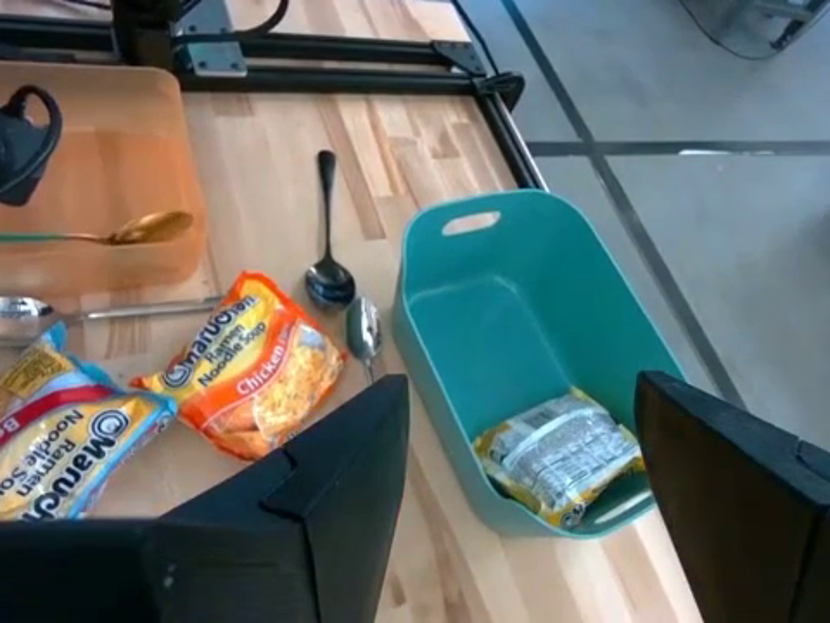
Do we move right or left to line up with the dark spoon @ 329,269?
left
Do we move right or left to line up with the silver spoon @ 2,315?
left
How much does the wrist need to advance for the fingertips to be even with the dark spoon @ 329,269?
about 15.7 in
Robot self-check: advance 8 in in gripper direction; still short of the silver spoon @ 2,315? Write 1 for yes and 0 for no.
1
